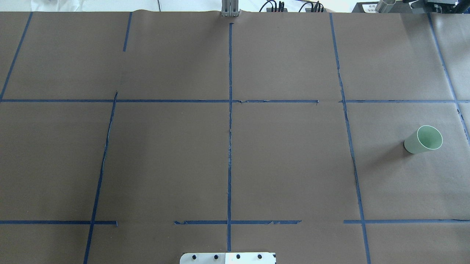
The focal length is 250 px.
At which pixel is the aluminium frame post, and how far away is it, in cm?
(230, 8), 99.4 cm
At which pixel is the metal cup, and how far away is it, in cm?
(384, 6), 107.5 cm
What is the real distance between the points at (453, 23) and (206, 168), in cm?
113.6
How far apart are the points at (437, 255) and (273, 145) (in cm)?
56.4
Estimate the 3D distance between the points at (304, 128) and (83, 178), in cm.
73.0
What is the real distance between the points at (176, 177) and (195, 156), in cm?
8.8
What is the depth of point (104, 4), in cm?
118.8
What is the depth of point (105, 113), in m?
0.874
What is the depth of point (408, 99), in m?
0.901
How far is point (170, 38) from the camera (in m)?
0.986
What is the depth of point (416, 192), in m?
0.792
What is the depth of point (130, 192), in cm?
78.7
